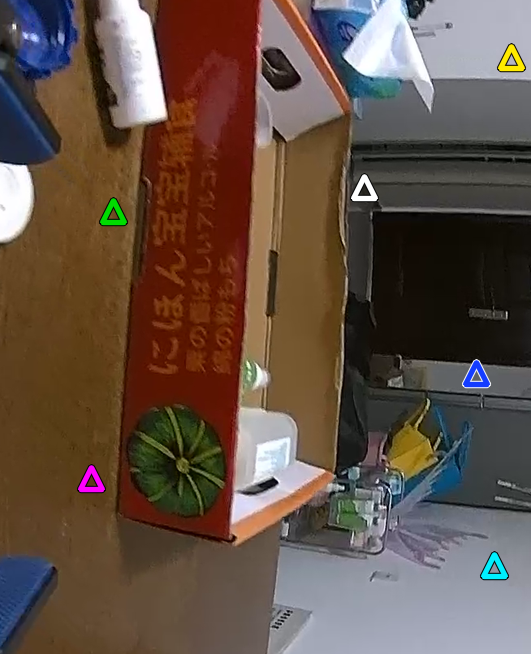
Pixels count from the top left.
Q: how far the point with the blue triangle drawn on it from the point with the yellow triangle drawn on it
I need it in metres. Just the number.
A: 2.66
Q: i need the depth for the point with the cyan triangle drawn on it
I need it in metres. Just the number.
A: 1.95
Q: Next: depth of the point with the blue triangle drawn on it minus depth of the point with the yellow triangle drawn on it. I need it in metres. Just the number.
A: 2.08
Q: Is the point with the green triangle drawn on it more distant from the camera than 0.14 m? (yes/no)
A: Yes.
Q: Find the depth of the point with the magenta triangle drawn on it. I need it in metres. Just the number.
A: 0.30
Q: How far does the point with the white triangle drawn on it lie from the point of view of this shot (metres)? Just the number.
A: 4.41
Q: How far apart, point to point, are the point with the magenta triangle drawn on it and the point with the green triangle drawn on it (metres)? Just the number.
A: 0.14
